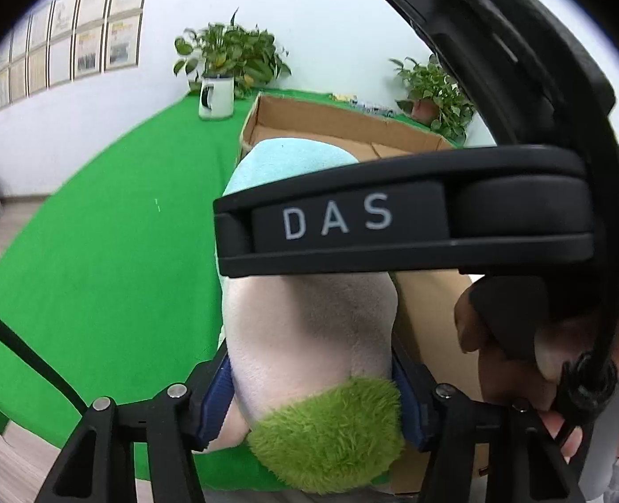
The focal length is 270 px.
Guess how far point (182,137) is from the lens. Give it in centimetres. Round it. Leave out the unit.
53
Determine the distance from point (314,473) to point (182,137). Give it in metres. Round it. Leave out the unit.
0.64
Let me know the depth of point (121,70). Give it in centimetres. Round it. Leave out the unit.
93
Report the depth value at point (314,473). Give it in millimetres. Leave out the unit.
71
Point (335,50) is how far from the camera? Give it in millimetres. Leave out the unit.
1056
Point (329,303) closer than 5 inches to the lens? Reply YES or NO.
YES.
